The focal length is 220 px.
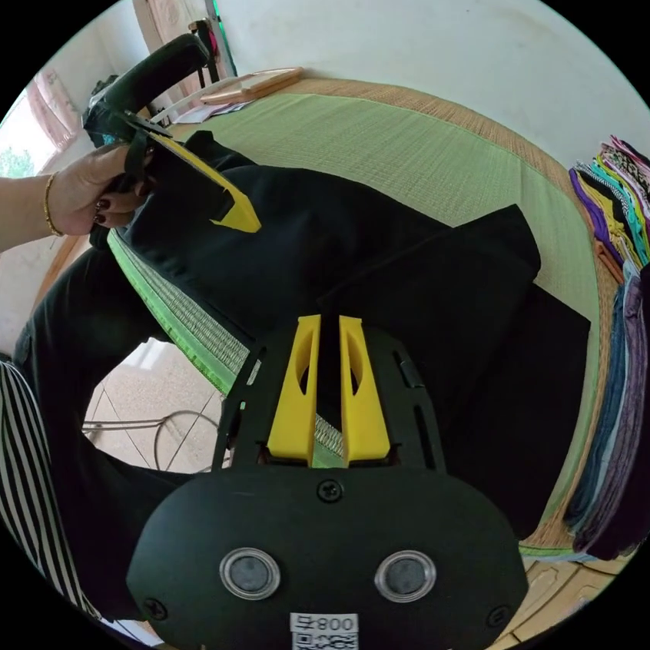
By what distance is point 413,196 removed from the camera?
11.43 inches

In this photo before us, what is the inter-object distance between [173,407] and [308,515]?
3.502 feet

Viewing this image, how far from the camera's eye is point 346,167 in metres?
0.317

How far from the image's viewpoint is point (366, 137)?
0.359 m

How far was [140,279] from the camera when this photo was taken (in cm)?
26.4

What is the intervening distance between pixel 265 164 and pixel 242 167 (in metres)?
0.076

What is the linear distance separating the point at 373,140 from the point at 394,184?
0.576ft

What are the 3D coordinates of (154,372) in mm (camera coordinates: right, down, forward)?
(-821, 224, 850)

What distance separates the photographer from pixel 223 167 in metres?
0.317

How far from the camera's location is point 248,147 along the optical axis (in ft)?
1.264

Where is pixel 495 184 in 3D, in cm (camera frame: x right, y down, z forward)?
(34.3, -28.7, 30.2)

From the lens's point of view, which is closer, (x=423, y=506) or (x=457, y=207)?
(x=423, y=506)

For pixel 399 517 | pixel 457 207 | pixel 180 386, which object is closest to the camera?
pixel 399 517

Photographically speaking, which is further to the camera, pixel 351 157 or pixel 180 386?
pixel 180 386

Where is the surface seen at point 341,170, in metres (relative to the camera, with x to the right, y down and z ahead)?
(0.026, -0.262, 0.314)

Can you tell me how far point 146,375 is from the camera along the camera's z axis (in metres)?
0.848

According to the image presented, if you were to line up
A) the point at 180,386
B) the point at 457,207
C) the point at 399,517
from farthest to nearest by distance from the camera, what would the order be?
the point at 180,386 > the point at 457,207 > the point at 399,517

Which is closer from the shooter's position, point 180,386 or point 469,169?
point 469,169

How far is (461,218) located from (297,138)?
0.380m

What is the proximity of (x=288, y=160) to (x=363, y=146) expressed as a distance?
5.96 inches

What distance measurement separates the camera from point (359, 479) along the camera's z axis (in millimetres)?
47

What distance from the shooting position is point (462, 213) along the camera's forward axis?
0.908ft

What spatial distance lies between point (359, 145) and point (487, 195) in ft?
0.870
